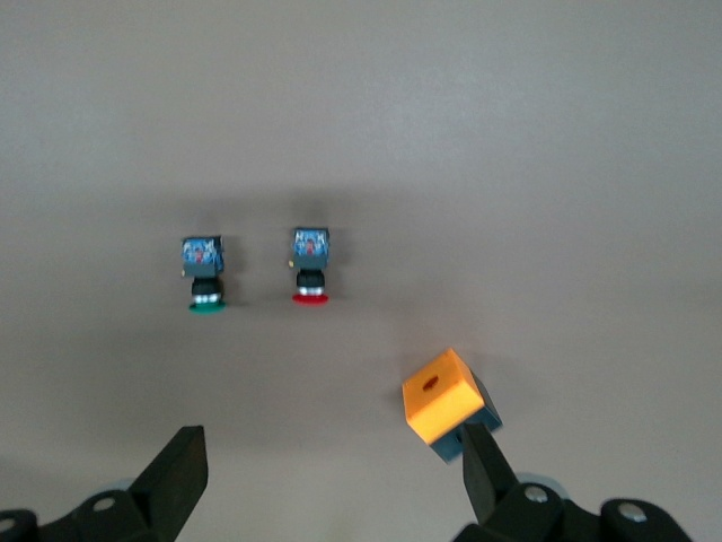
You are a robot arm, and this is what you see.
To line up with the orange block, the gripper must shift right.
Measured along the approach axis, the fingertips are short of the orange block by 0.250 metres.
